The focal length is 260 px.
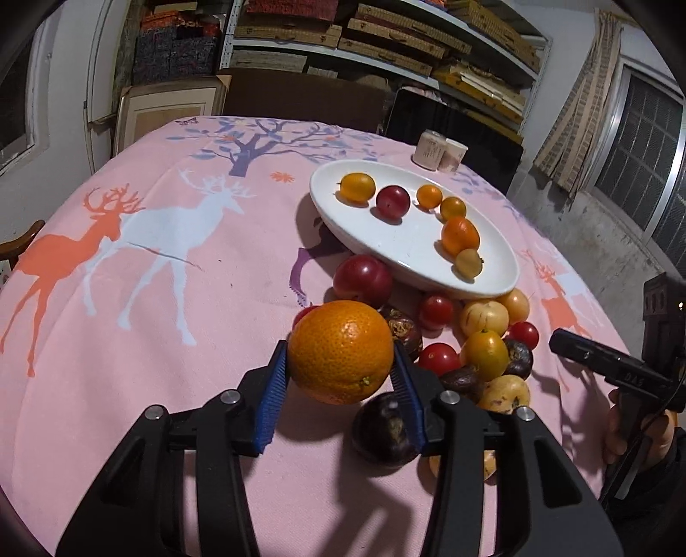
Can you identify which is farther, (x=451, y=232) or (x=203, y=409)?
(x=451, y=232)

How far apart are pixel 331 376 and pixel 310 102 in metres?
1.413

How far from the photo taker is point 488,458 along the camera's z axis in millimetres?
91

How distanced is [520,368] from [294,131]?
1.947ft

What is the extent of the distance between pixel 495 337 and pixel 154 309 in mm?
232

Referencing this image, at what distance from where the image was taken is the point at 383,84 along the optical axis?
116.5 centimetres

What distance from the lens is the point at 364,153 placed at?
50.1 cm

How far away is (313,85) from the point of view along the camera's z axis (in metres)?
1.065

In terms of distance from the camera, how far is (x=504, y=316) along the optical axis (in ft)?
0.597

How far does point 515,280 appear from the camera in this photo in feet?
0.727

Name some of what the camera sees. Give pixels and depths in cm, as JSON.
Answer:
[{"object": "dark round fruit", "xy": [383, 428], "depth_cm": 11.0}, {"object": "orange", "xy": [341, 351], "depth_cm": 9.5}, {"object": "white plate", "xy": [338, 223], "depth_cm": 19.9}, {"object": "red plum", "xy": [363, 280], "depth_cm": 17.2}]

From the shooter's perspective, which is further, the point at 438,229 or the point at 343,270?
the point at 438,229

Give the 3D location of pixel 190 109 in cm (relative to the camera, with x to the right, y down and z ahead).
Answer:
(-73.7, -85.6, 94.5)

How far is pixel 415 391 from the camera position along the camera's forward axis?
3.12 inches

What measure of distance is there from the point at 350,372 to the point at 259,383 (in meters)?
0.033

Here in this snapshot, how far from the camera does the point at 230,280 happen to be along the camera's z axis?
180mm

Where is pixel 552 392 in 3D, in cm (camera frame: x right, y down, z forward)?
(19.7, 10.2, 16.8)
